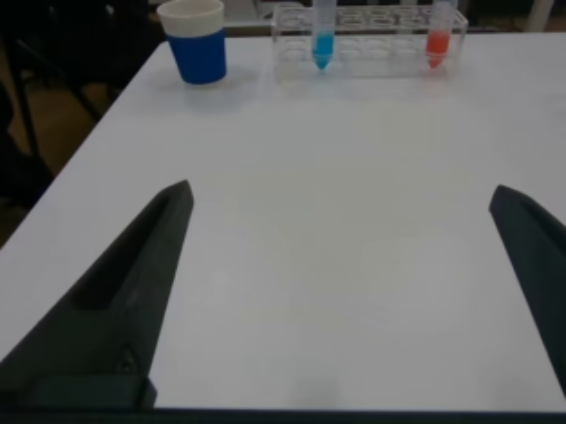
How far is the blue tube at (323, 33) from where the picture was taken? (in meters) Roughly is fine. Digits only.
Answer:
0.47
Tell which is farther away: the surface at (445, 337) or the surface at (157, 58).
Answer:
surface at (157, 58)
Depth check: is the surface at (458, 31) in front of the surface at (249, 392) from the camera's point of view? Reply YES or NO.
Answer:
NO
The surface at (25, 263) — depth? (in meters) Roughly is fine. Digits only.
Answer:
0.30
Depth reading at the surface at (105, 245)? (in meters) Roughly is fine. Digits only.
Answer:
0.31
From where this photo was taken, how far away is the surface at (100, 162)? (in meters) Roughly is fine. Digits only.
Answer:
0.39
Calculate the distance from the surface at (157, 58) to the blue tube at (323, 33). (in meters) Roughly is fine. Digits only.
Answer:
0.26
